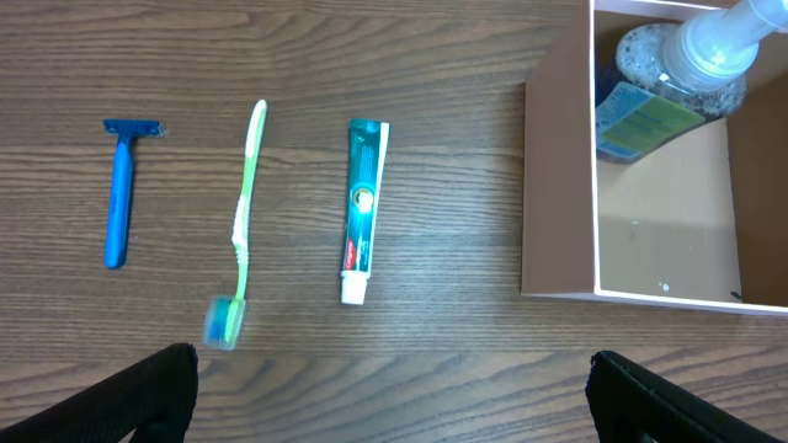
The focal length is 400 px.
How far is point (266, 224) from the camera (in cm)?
30.5
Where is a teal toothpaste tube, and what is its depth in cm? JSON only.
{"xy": [367, 131], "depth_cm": 31.7}
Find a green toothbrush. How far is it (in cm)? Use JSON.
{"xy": [228, 307], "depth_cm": 27.9}
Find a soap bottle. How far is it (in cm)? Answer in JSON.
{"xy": [671, 85], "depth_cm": 23.4}
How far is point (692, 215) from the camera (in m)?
0.332
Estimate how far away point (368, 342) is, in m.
0.294
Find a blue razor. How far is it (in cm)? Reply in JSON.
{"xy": [129, 129], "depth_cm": 30.0}
